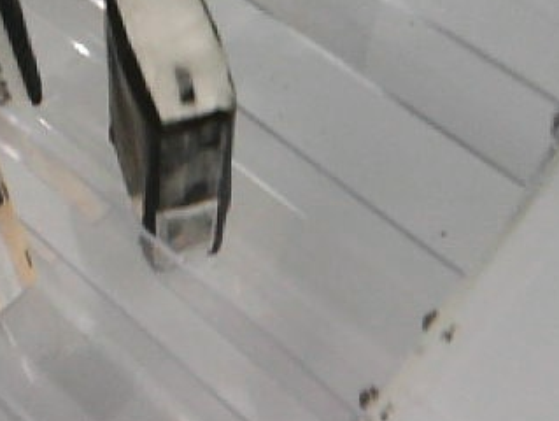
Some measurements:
The distance between the camera and pixel [491, 34] comes out to 17.6 inches.
Pixel [100, 97] sits 16.0 inches from the camera.
Depth-wise, of pixel [186, 246] and pixel [326, 365], the nearer is pixel [186, 246].
